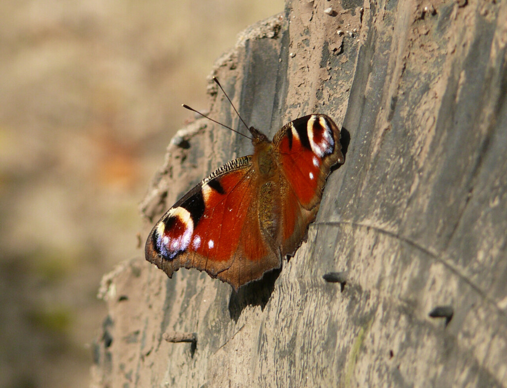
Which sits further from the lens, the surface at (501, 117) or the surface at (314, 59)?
The surface at (314, 59) sits farther back.
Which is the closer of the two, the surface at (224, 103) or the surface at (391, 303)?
The surface at (391, 303) is closest.
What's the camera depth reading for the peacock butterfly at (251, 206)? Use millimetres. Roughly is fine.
About 159 mm from the camera.
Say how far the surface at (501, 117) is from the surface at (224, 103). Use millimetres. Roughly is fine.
Just about 82 mm.
